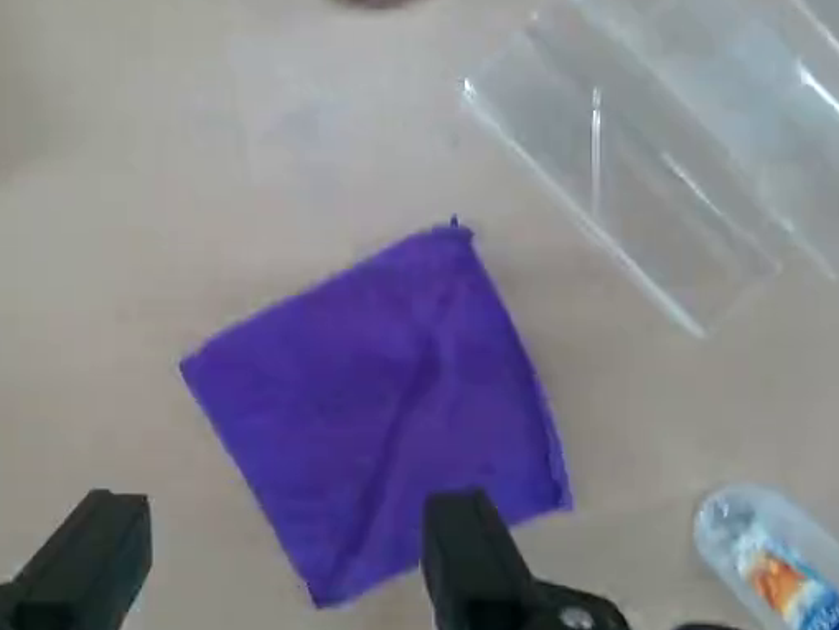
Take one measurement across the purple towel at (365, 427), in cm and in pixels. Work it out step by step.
Actual size ≈ 28.0 cm
Opposite edges: (248, 481), (527, 354)
Apparent size = √((527 − 248)² + (481 − 354)²) = 307 px
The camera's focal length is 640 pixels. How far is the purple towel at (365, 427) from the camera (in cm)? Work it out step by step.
Depth = focal length × actual size / apparent size = 640 × 28.0 / 307 = 58.4 cm
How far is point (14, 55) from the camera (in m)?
0.529
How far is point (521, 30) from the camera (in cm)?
50.5
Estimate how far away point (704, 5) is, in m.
0.493
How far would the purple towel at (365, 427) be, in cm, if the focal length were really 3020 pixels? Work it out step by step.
Depth = focal length × actual size / apparent size = 3020 × 28.0 / 307 = 275.4 cm
